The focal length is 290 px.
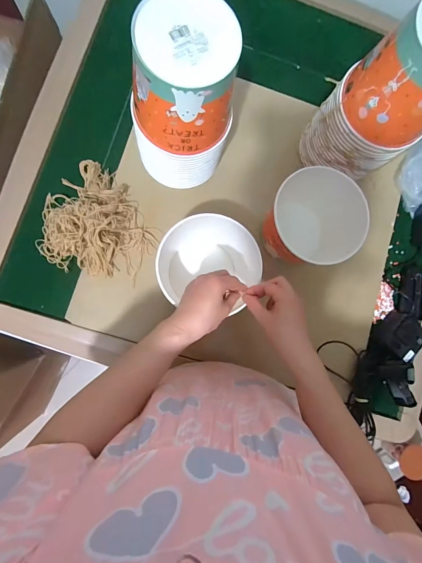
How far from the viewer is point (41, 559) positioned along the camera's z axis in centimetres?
16.9

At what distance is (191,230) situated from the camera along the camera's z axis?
1.873 feet

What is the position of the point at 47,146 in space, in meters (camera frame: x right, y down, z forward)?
(-0.320, -0.265, 0.554)

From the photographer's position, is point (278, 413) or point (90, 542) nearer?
point (90, 542)

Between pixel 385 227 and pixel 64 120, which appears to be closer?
pixel 64 120

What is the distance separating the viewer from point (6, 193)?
538mm

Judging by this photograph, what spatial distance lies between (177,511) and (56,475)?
0.113m

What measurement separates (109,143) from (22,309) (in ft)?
1.191

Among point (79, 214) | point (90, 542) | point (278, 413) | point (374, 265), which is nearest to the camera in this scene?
point (90, 542)

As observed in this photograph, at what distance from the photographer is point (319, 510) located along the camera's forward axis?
24.0 centimetres

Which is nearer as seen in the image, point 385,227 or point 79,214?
point 79,214

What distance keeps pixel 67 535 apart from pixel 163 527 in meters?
0.060

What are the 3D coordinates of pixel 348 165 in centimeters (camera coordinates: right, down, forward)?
(25.1, -21.4, 53.5)

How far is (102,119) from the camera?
0.560 meters

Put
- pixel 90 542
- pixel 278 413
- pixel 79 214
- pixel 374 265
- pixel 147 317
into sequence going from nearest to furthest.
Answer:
1. pixel 90 542
2. pixel 278 413
3. pixel 79 214
4. pixel 147 317
5. pixel 374 265

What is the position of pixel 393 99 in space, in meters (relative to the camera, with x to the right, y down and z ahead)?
(0.252, -0.251, 0.402)

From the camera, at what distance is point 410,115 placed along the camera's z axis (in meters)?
0.410

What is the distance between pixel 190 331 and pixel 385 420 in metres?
0.527

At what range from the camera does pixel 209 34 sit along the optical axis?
347 mm

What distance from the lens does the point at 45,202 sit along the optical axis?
0.549 m

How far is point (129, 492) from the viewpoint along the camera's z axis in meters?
0.216

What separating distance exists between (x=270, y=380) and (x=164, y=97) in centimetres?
44.1

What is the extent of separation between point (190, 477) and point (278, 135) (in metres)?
0.621
